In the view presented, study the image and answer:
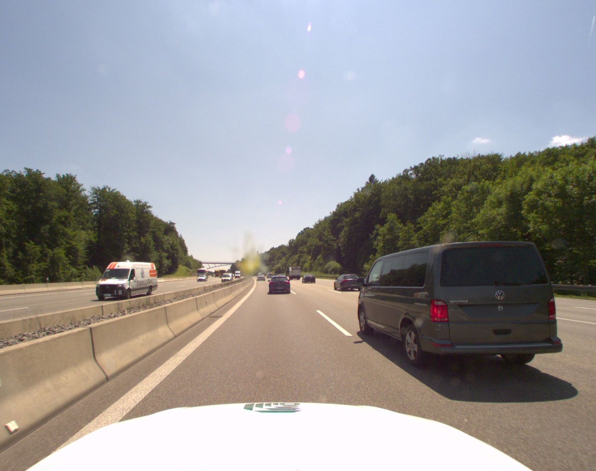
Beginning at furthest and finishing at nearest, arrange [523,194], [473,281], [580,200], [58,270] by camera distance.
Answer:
[58,270]
[523,194]
[580,200]
[473,281]

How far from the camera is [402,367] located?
18.0 feet

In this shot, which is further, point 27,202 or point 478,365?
point 27,202

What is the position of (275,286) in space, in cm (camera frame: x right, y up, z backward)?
(-173, -378, -2535)

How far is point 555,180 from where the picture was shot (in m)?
29.7

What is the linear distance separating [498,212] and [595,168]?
8838mm

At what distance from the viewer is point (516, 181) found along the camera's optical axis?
3692 cm

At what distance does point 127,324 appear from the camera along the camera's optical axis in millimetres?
5918

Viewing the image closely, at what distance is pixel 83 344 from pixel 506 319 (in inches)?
208

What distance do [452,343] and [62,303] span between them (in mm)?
22013

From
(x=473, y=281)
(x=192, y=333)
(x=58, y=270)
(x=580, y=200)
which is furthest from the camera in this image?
(x=58, y=270)

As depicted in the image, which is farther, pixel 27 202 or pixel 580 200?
pixel 27 202

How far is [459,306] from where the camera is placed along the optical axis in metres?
4.30

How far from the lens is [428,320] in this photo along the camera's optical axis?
16.7 feet

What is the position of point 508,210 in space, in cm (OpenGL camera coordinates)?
(1955, 210, -3478)

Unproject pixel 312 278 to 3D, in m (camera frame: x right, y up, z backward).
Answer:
(1.95, -6.73, -52.87)

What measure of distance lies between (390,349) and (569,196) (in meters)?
31.4

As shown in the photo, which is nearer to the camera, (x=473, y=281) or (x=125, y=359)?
(x=473, y=281)

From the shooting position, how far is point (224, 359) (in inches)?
233

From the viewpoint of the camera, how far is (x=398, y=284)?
615cm

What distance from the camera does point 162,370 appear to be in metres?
5.19

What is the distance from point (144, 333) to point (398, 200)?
267 ft

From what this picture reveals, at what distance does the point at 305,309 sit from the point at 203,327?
5.80m
